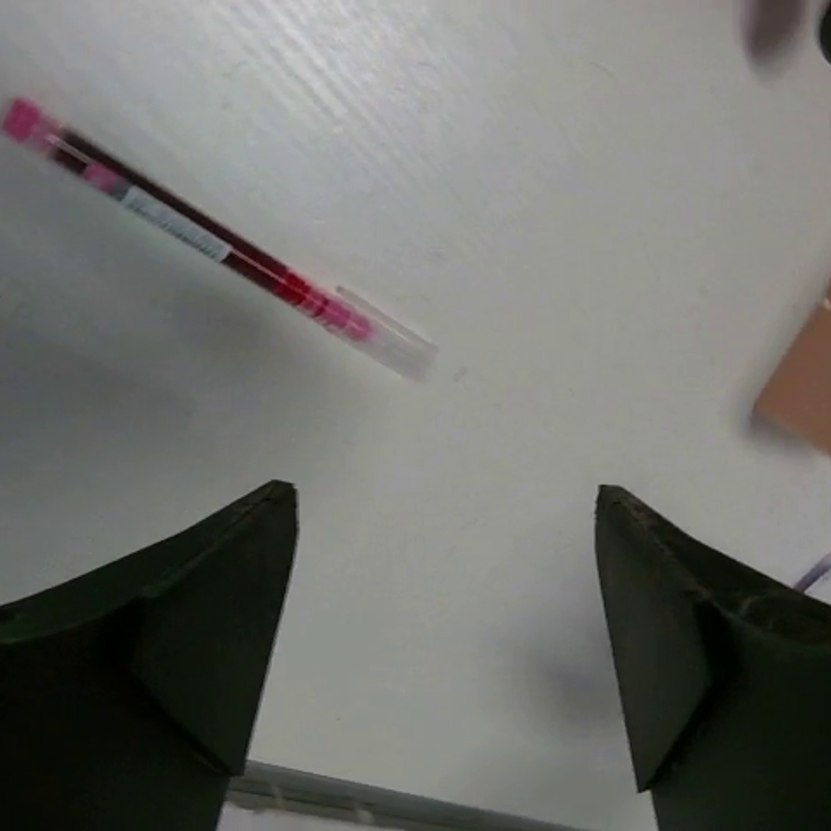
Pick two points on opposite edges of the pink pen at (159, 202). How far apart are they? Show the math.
Real size ≈ 14.3 cm
Endpoints: (7, 110), (429, 366)
Apparent size = √((429 - 7)² + (366 - 110)²) = 494 px
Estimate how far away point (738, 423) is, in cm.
36.7
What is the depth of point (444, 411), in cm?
26.9
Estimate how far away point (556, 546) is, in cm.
34.8
